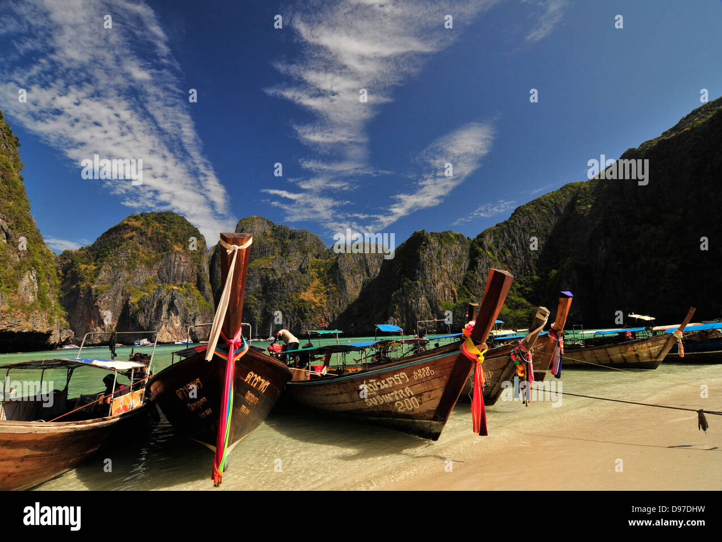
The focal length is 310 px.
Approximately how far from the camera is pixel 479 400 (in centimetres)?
570

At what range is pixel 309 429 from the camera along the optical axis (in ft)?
31.1

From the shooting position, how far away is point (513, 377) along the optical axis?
40.3 feet

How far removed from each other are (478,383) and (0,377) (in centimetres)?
3576

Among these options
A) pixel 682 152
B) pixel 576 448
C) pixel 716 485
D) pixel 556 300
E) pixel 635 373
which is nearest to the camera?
pixel 716 485

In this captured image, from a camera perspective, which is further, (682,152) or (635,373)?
(682,152)

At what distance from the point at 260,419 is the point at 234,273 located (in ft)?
14.1

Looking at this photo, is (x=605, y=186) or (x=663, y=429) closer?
(x=663, y=429)

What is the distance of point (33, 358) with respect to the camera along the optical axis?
126 ft

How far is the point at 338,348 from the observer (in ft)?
36.9

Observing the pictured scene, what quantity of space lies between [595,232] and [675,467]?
261 feet

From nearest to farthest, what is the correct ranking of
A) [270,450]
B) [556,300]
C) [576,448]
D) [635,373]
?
[576,448] < [270,450] < [635,373] < [556,300]

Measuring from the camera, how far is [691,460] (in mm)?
5344

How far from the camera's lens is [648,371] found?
55.3 ft

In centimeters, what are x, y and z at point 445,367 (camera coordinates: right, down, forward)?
(178, 201, 652)

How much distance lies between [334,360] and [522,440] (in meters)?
28.2

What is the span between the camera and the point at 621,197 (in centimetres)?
6617

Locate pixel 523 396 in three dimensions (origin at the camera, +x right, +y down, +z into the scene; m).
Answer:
(6.27, 4.82, 11.96)

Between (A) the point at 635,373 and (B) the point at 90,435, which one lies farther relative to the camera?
(A) the point at 635,373

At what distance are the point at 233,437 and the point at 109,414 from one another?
148 inches

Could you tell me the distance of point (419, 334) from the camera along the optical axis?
17.3 meters

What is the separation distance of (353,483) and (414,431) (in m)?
2.25

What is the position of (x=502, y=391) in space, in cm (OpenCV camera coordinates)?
(518, 441, 1136)
